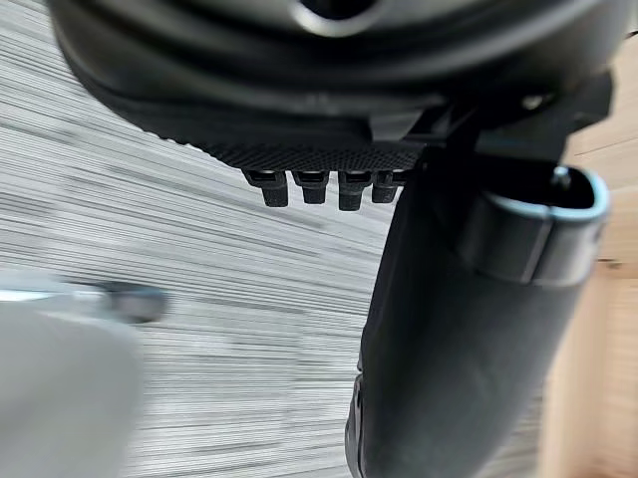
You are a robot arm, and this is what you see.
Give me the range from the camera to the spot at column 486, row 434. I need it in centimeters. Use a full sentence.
The spot at column 486, row 434 lies at roughly 6.2cm from the camera.

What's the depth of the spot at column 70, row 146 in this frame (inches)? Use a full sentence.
The camera is separated from the spot at column 70, row 146 by 19.3in.

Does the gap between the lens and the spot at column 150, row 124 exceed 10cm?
No

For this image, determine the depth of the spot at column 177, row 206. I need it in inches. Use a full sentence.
The depth of the spot at column 177, row 206 is 22.1in.

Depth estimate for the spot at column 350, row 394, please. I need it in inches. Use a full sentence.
The camera sees the spot at column 350, row 394 at a depth of 29.7in.

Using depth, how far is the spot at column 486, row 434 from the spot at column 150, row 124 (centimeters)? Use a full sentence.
From the spot at column 486, row 434 to the spot at column 150, row 124 it is 9.2cm.

